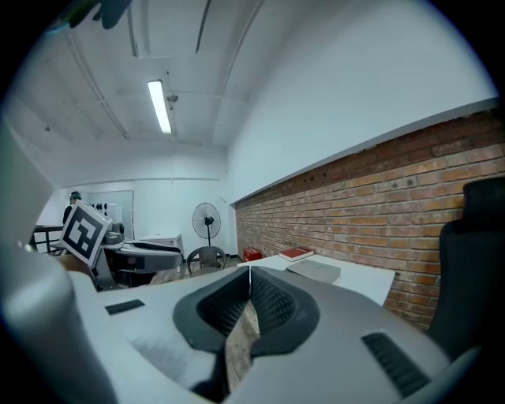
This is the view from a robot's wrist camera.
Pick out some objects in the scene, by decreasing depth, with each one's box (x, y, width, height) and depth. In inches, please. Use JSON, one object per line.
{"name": "black pedestal fan", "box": [193, 203, 28, 42], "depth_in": 92.6}
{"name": "gray chair", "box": [187, 246, 39, 30], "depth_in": 61.2}
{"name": "red book", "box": [279, 247, 35, 15], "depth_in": 32.4}

